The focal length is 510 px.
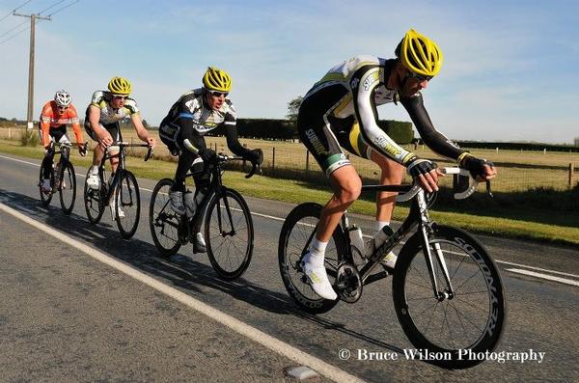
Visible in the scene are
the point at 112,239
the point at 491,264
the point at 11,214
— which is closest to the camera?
the point at 491,264

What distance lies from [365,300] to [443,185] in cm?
1519

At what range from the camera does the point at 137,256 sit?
6145mm

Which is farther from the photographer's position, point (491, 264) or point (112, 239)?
point (112, 239)

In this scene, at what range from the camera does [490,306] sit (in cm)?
300

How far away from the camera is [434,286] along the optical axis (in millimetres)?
3336

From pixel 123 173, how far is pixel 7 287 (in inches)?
120

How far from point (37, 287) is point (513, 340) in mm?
4181

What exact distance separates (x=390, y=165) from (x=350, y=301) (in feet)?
3.72

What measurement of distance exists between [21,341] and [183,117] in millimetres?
2707

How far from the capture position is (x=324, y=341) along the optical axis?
3.66 meters

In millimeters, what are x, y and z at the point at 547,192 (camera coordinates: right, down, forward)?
(9409, 35, 18750)

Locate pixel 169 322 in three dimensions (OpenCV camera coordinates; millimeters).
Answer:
(-929, 1015, 3979)

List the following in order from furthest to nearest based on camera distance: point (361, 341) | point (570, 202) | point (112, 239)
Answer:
1. point (570, 202)
2. point (112, 239)
3. point (361, 341)

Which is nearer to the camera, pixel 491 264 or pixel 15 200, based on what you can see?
pixel 491 264

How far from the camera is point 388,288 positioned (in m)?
5.12

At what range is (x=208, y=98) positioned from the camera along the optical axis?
547 centimetres

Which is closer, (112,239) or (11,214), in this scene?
(112,239)

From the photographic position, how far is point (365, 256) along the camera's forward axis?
3.85 meters

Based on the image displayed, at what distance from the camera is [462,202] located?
53.9ft

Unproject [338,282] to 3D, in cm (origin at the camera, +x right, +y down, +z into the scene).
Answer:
(38, 70, 398)

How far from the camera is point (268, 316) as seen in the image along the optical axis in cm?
416

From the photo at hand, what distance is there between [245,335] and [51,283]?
7.66 ft
